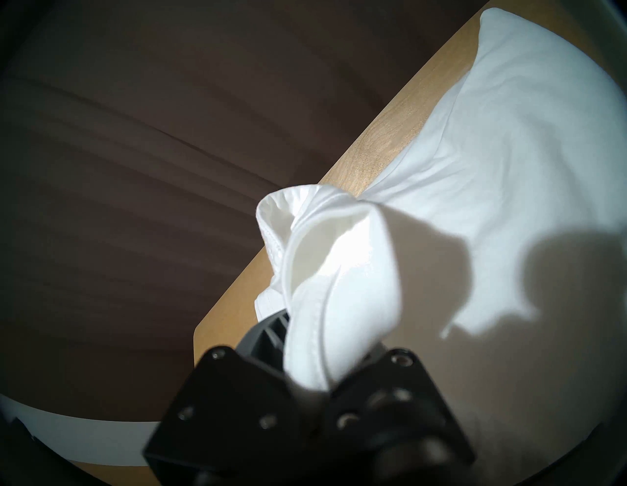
Camera distance of the cloth at x=509, y=135? Round it. Answer: about 13 centimetres
What's the additional depth of point x=79, y=195 compared with point x=472, y=128? Round it. Answer: about 52 centimetres
depth of point x=480, y=260
Round it. Answer: about 13 centimetres
Let me know the depth of point x=98, y=71. Round it. Answer: about 45 centimetres
Quick one: depth of point x=499, y=383? Round it. Answer: about 11 centimetres
Does point x=413, y=230 appear closer to the camera than point x=152, y=244 in this picture? (yes/no) Answer: yes
